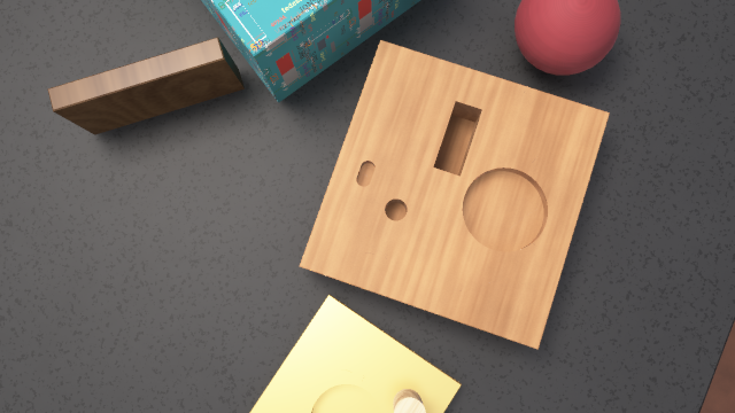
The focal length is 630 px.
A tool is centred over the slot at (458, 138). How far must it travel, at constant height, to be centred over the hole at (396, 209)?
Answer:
About 6.2 cm.
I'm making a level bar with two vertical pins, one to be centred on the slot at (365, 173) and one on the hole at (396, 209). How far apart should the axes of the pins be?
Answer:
About 3.0 cm.
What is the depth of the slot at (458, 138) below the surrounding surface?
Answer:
About 3.0 cm.
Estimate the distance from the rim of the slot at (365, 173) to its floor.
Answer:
About 0.7 cm.
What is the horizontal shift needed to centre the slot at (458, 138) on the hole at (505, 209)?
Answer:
About 5.5 cm.
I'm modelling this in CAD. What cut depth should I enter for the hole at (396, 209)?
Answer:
About 1.4 cm.
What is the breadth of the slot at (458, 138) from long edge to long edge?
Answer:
About 1.8 cm.
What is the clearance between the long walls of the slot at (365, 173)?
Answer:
About 0.9 cm.
